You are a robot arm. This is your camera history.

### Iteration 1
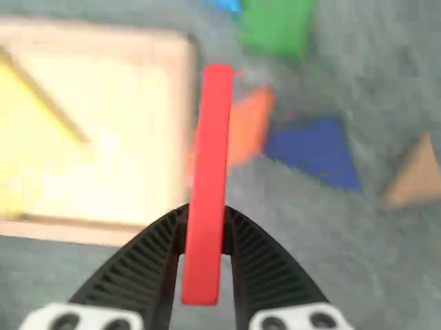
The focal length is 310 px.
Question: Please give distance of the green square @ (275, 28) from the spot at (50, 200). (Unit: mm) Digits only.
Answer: 166

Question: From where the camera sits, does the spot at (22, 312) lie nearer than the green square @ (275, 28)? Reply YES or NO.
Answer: NO

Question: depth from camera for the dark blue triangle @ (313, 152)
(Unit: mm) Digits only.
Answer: 181


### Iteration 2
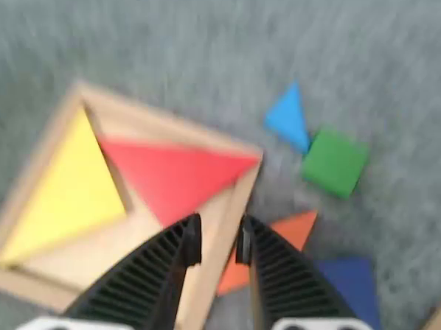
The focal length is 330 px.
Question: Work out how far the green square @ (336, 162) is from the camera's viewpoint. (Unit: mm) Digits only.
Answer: 201

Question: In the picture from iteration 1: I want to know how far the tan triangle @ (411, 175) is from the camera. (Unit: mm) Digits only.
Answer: 182


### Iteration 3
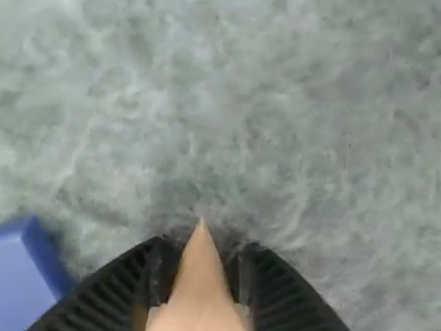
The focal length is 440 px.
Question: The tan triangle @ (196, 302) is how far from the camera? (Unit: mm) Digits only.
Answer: 116

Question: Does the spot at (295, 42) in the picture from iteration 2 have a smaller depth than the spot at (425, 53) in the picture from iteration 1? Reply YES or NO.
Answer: NO


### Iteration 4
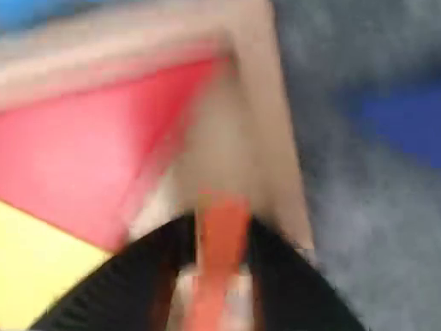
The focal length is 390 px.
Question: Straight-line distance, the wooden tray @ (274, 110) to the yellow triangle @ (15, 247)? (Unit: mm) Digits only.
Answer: 90

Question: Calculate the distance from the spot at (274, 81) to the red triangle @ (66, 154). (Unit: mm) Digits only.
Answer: 57

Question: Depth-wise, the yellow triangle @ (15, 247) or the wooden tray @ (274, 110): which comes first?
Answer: wooden tray

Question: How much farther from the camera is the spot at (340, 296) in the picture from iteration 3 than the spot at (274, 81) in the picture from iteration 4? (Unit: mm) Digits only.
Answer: 34

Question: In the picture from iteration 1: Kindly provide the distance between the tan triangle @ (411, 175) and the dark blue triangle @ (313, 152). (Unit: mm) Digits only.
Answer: 59

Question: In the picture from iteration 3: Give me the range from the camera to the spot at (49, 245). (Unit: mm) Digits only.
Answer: 112

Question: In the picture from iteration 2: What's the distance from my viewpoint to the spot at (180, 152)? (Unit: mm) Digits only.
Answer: 192

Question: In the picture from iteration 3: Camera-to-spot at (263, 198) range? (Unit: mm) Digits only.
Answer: 113

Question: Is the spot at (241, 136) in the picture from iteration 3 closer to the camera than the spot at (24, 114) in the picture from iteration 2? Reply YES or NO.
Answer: YES

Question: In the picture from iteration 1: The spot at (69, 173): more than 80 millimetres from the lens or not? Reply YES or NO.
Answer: YES

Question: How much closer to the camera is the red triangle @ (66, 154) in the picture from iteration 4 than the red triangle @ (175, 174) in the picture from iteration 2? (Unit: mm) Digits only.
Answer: 86

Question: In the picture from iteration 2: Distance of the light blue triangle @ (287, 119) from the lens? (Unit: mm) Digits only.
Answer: 204

